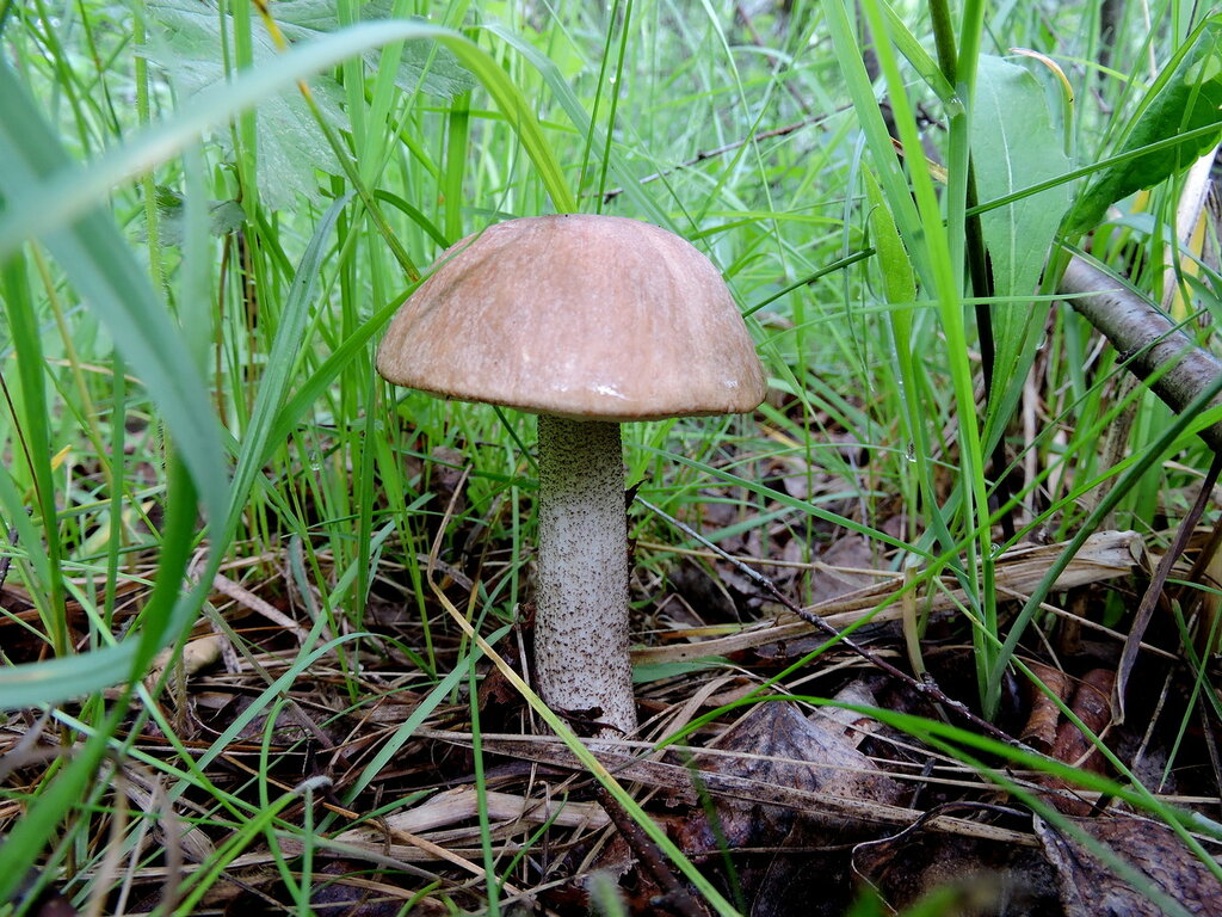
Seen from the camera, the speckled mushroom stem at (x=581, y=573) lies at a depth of 23.6 centimetres.
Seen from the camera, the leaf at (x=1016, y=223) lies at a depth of 20.5 centimetres.
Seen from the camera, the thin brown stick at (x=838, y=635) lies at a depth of 18.6 centimetres.
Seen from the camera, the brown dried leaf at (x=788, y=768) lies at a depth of 20.4 centimetres.
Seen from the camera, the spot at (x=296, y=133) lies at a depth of 19.2 centimetres.
